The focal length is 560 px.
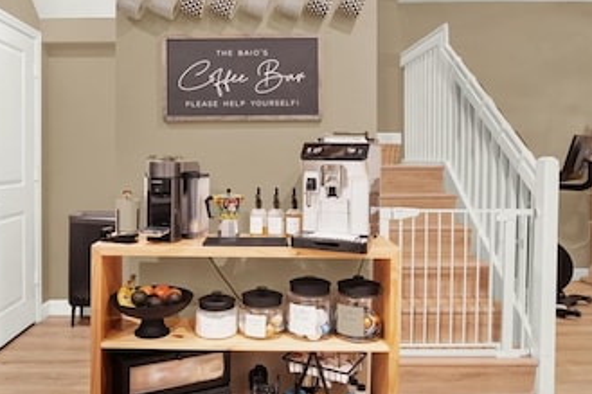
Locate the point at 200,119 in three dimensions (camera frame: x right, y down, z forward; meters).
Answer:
(-0.40, -0.33, 2.30)

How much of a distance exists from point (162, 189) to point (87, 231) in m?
1.94

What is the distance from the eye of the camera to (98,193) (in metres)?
4.06

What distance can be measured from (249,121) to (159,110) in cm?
38

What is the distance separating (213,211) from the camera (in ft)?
7.47

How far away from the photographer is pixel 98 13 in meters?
3.81

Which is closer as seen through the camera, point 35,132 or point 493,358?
point 493,358

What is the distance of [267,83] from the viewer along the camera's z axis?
230 cm

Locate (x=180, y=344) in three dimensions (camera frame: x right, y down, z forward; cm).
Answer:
(-42, 52, 201)

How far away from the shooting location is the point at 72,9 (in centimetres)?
378

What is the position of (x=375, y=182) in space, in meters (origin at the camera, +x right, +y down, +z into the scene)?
(0.27, -0.06, 2.01)

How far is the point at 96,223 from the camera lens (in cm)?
368

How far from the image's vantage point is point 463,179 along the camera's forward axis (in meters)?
4.12

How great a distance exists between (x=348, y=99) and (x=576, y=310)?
322 centimetres

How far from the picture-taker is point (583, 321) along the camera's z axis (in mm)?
4435

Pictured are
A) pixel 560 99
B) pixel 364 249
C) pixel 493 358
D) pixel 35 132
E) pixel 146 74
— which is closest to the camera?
pixel 364 249

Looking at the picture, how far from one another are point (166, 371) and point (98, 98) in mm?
2535

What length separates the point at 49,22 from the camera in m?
3.80

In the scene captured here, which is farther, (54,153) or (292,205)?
(54,153)

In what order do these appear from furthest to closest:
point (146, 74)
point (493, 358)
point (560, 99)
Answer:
point (560, 99) > point (493, 358) > point (146, 74)

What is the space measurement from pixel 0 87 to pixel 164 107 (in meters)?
1.67

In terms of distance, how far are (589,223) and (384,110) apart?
2.34 m

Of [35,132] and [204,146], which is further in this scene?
[35,132]
